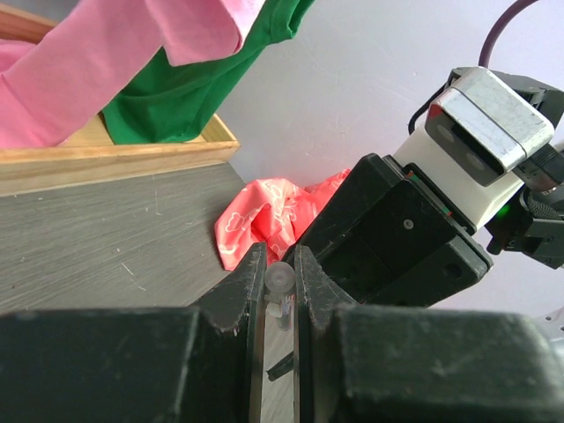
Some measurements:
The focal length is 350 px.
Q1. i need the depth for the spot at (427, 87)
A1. From the viewpoint of this photo, the spot at (427, 87) is 0.620 m away.

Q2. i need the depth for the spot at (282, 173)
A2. Along the camera's viewing axis, the spot at (282, 173) is 0.742 m out.

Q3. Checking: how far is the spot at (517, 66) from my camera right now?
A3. Relative to the camera, the spot at (517, 66) sits at a depth of 0.569 m.

